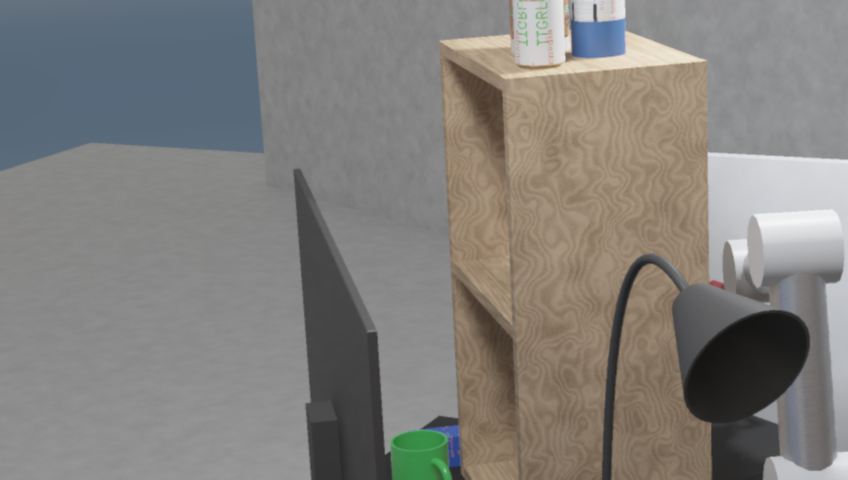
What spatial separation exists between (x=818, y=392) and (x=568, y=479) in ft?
0.962

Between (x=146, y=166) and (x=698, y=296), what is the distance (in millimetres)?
6349

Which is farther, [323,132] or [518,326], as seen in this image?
[323,132]

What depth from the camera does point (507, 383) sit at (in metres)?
2.153

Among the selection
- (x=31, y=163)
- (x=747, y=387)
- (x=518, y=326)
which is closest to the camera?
(x=747, y=387)

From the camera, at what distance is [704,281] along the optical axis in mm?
1857

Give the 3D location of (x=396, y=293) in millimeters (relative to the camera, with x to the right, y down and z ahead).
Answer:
(-88, 171, 5456)

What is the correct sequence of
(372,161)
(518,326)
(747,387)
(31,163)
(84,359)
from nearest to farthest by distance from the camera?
(747,387)
(518,326)
(84,359)
(372,161)
(31,163)

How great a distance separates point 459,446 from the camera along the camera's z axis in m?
2.200

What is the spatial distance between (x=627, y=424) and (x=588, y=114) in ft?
1.152

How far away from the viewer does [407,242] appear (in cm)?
606.4

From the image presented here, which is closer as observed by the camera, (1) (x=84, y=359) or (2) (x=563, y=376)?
(2) (x=563, y=376)

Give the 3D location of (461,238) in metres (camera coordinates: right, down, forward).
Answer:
(0.046, -0.002, 2.093)

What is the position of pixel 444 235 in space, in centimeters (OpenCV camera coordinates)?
(7.4, -1.6, 613.1)

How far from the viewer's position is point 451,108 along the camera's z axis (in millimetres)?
2051

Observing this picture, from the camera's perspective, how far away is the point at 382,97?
628.5cm

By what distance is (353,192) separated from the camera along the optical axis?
21.543 ft

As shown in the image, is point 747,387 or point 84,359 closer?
point 747,387

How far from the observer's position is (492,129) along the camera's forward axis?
6.786ft

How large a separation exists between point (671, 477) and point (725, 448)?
1.094 feet

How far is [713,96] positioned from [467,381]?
116.92 inches

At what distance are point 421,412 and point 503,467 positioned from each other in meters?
2.252

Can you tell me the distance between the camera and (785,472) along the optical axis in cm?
176.1
